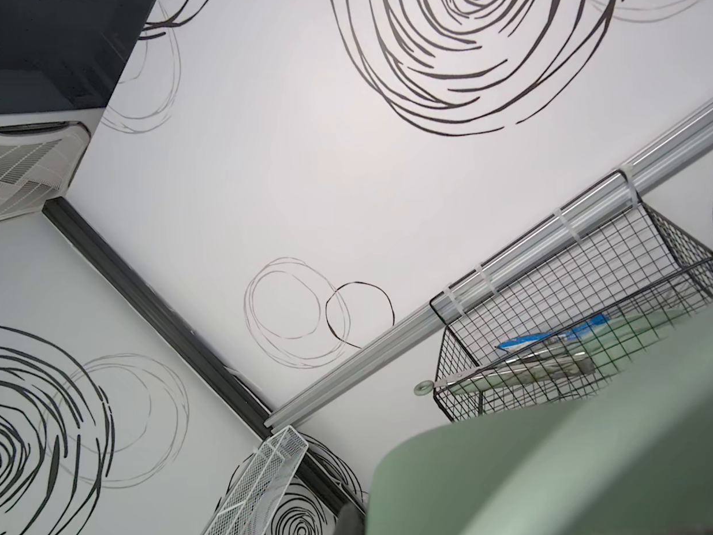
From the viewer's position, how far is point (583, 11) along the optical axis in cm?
40.5

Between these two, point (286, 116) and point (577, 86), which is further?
point (286, 116)

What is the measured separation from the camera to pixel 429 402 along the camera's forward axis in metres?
0.645

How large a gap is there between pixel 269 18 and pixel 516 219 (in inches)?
15.04

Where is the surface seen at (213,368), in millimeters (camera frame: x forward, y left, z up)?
(720, 266, -180)

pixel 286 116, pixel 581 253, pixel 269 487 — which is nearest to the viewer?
pixel 581 253

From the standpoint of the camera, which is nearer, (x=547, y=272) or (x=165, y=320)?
(x=547, y=272)

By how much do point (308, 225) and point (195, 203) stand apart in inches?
7.48

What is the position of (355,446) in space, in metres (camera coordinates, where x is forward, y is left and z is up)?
(0.740, 0.001, -0.333)

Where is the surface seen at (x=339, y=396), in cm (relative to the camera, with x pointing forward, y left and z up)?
(70.3, 3.1, -22.6)

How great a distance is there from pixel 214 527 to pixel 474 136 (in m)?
0.626

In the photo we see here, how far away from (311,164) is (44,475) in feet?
1.686

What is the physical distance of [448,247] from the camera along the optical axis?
1.747 ft

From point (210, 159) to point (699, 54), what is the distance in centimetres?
59.1

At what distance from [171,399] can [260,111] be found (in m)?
0.464

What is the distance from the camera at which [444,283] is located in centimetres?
55.5

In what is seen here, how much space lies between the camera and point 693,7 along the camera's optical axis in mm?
378

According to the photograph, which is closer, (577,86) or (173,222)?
(577,86)

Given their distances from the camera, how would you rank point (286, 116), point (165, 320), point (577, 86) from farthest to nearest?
point (165, 320), point (286, 116), point (577, 86)

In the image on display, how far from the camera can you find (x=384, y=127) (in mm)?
503

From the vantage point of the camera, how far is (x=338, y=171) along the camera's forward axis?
1.777ft

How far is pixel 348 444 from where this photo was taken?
0.744 metres

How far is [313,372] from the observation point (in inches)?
27.34
